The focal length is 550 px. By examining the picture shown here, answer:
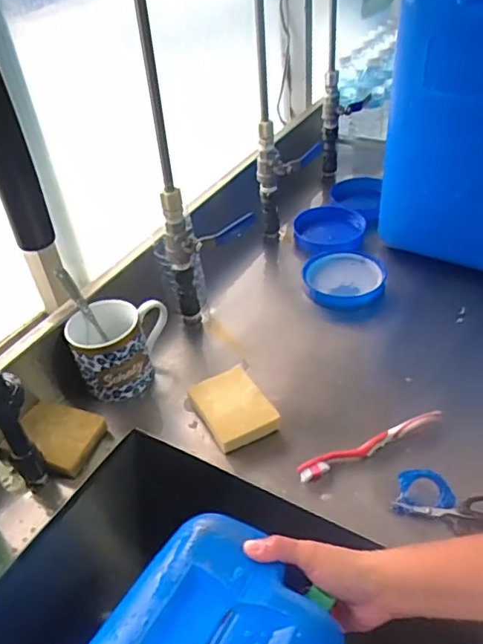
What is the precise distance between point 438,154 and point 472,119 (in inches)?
2.65

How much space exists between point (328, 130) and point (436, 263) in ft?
1.224

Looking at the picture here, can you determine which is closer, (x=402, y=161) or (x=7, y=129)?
(x=7, y=129)

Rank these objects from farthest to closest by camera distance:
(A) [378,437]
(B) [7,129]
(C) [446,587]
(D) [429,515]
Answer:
(A) [378,437]
(D) [429,515]
(C) [446,587]
(B) [7,129]

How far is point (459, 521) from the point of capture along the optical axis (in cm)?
54.0

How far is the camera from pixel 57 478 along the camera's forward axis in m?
0.642

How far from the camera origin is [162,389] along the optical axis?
775 mm

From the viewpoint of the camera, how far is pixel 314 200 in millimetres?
1174

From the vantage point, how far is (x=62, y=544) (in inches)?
30.24

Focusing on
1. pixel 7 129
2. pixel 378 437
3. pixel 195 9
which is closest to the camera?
pixel 7 129

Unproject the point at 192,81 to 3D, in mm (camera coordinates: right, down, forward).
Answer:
(-113, -559, 1298)

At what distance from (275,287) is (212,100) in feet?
1.973

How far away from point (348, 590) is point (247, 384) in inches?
11.02

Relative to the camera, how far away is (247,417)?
0.640 meters

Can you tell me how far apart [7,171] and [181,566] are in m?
0.343

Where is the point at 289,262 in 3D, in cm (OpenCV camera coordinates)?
(8.4, -10.4, 97.4)

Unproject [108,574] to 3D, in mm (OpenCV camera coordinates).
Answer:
(-194, 370, 802)

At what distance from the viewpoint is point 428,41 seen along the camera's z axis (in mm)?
683

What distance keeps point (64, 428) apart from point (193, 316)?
0.894 feet

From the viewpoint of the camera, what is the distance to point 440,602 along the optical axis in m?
0.436

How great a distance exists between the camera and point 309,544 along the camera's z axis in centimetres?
46.8
